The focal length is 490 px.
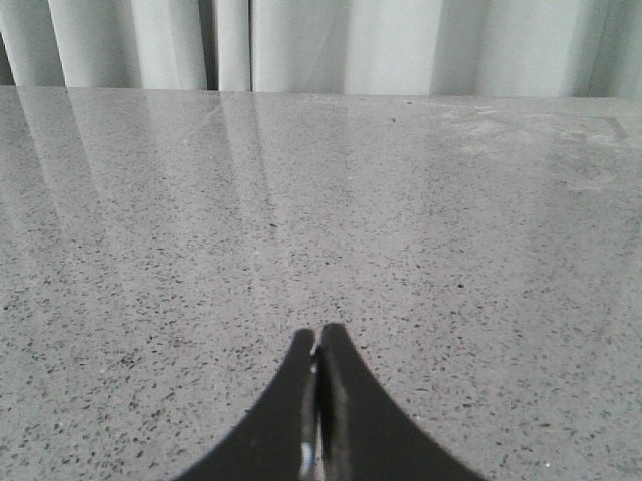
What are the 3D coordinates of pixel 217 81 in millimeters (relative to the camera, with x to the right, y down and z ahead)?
(-135, -198, 666)

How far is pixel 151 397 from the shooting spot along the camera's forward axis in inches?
7.91

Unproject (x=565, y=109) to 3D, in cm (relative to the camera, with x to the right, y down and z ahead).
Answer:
(28.2, -13.6, 56.8)

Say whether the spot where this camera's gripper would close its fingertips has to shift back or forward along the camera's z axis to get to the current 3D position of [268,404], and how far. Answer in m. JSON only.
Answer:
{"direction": "back", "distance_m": 0.036}

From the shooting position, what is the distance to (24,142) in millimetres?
479

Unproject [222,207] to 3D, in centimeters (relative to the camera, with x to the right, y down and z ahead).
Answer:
(-6.8, -1.5, 35.3)

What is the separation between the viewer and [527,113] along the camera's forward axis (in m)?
0.553

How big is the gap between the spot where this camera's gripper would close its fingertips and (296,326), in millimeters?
124

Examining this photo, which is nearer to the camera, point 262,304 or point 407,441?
point 407,441

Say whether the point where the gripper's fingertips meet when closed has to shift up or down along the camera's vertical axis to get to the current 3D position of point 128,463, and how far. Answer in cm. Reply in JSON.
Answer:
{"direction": "down", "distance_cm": 5.1}

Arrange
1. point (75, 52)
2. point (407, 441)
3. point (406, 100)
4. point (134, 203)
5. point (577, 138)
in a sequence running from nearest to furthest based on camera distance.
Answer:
point (407, 441) < point (134, 203) < point (577, 138) < point (406, 100) < point (75, 52)

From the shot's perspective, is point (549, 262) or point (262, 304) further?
point (549, 262)

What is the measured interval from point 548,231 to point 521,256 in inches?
1.58

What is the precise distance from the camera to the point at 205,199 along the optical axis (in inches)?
14.35

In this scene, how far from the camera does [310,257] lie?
29.4cm

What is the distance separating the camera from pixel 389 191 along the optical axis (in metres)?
0.375

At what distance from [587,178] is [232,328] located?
31.1 cm

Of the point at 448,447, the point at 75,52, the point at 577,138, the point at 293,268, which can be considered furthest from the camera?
the point at 75,52

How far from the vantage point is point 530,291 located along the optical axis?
26.3 centimetres

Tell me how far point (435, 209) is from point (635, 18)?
1.471 ft

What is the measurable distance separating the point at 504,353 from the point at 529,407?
0.099 feet

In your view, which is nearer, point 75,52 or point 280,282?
point 280,282

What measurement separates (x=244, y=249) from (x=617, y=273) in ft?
0.699

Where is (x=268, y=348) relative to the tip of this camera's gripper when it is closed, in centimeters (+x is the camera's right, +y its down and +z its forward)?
(-2.5, 2.2, 10.9)

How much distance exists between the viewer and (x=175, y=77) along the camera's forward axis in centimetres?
64.8

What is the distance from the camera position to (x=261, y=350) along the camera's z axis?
22.4 cm

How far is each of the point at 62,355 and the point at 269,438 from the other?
188 mm
